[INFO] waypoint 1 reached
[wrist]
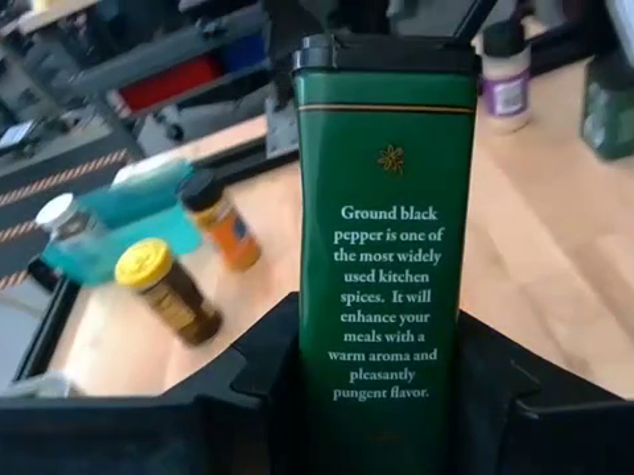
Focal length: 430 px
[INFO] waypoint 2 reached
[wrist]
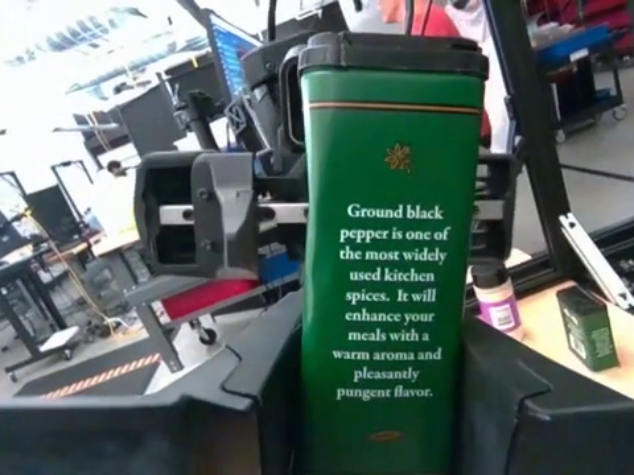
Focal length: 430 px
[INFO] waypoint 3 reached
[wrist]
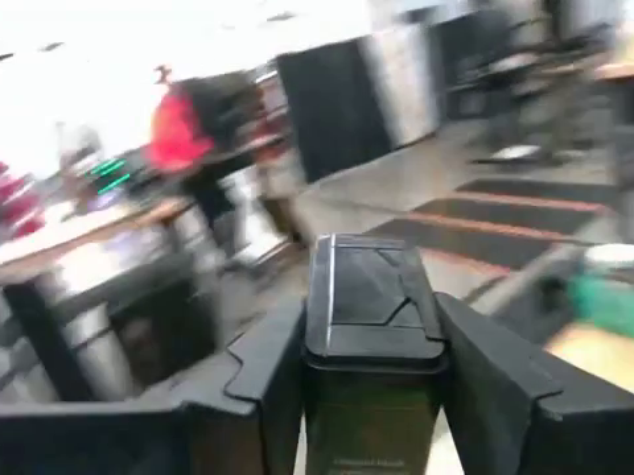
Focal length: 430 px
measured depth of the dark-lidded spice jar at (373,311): 10 centimeters
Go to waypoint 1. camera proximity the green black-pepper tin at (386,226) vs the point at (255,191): the green black-pepper tin at (386,226)
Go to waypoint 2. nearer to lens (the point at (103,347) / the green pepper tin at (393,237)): the green pepper tin at (393,237)
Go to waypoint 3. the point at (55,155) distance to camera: 294 centimeters
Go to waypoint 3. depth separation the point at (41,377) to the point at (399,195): 302 centimeters
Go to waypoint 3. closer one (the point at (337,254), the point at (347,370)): the point at (347,370)
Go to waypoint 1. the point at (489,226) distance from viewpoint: 40 centimeters
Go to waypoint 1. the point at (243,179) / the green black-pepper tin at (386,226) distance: 56 centimeters
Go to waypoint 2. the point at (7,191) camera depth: 395 centimeters
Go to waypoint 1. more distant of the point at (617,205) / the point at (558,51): the point at (558,51)
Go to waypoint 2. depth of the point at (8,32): 397 centimeters
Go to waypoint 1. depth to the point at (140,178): 60 centimeters
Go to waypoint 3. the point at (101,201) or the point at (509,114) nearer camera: the point at (101,201)
